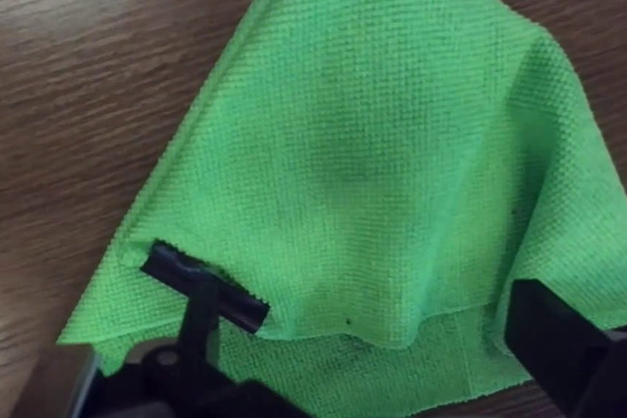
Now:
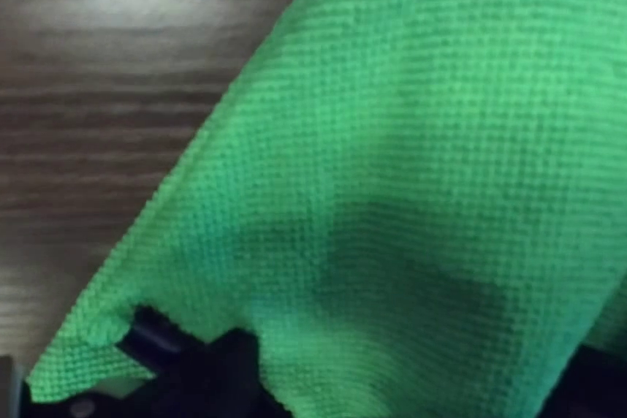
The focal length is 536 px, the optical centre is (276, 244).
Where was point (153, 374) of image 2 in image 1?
on the gripper
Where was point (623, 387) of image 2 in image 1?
on the gripper
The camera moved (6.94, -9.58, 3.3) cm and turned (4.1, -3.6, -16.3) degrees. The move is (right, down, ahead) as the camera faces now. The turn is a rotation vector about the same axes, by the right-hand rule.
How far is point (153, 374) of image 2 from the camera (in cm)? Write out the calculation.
In image 1: it moves with the camera, so can't triangulate
Depth by eye ≈ 10.8 cm
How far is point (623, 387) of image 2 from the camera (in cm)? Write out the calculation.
In image 1: it moves with the camera, so can't triangulate
Depth by eye ≈ 9.5 cm
